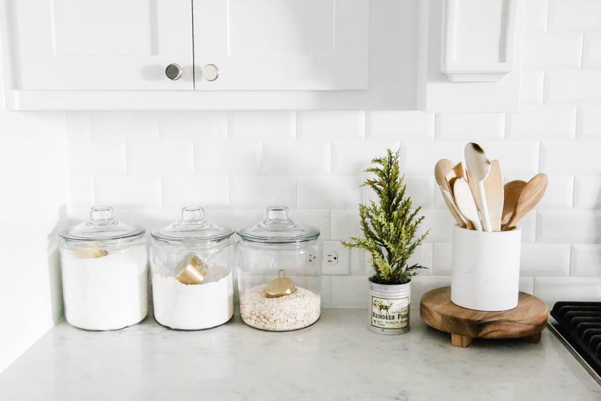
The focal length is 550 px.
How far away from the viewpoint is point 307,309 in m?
1.34

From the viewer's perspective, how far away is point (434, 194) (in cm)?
146

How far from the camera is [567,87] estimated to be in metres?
1.39

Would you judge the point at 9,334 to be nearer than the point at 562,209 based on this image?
Yes

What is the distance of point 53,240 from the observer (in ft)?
4.55

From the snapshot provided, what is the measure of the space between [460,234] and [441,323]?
21 centimetres

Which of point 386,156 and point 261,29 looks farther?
point 386,156

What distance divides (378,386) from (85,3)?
0.97 meters

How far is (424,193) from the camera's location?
1455 mm

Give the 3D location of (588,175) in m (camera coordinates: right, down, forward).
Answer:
(0.75, -0.07, 1.43)

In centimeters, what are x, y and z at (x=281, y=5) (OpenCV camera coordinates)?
(-4, -40, 113)

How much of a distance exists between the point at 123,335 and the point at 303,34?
813mm

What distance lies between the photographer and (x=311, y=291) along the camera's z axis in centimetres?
139

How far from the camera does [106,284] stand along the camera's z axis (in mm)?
1303

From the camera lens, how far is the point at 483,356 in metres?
1.20

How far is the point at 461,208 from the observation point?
1242 mm

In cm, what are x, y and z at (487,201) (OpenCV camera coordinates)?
(42, 0, 125)

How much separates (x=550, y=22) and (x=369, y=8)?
1.75 ft

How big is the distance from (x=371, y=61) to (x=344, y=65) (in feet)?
0.20

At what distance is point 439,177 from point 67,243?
896 millimetres

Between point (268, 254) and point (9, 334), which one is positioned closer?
point (9, 334)
